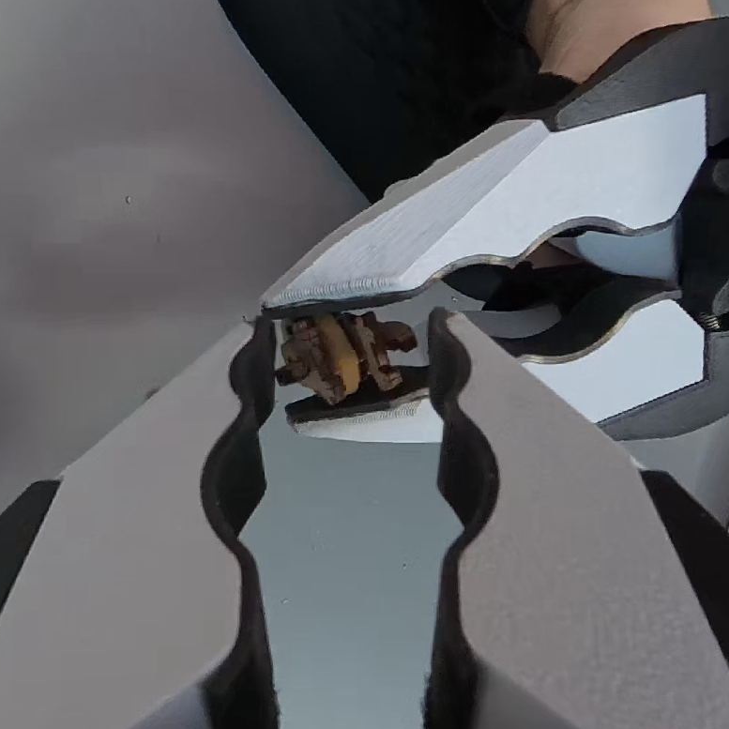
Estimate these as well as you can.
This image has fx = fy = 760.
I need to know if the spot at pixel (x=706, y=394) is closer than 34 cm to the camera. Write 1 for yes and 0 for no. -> 1
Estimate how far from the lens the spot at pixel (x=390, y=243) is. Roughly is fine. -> About 14 cm
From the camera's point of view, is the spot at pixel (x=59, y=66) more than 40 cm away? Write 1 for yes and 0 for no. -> 0
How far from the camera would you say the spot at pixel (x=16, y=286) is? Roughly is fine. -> About 20 cm
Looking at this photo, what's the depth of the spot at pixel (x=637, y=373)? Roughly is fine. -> About 18 cm
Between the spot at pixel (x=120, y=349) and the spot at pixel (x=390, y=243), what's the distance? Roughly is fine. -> About 10 cm
